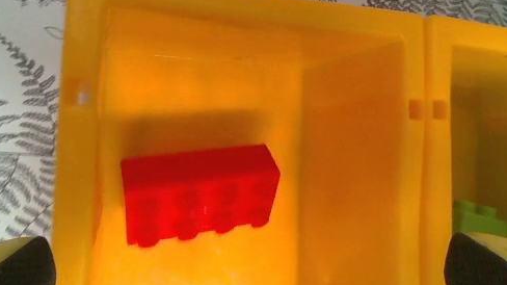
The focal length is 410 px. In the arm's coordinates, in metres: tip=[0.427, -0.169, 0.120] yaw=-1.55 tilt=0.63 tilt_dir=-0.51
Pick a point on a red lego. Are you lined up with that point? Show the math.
Red lego: pixel (199, 191)
Spot straight below the gripper: (186, 209)
Gap right in the picture ≈ 0.005 m
Gap up in the picture ≈ 0.007 m
Picture right, in the arm's axes = (cos(yaw), sin(yaw)) = (cos(-1.55), sin(-1.55)) = (0.021, -1.000)
Picture up, in the arm's axes = (-sin(yaw), cos(yaw)) = (1.000, 0.021)
Move = gap right × picture right + gap up × picture up = 0.005 × (0.021, -1.000) + 0.007 × (1.000, 0.021) = (0.007, -0.005) m
Goal = tip + move = (0.427, -0.169) + (0.007, -0.005) = (0.434, -0.174) m
Distance to move = √(0.007² + (-0.005)²) = 0.009 m
Lined up (within 0.02 m)? 0.009 < 0.02, so yes
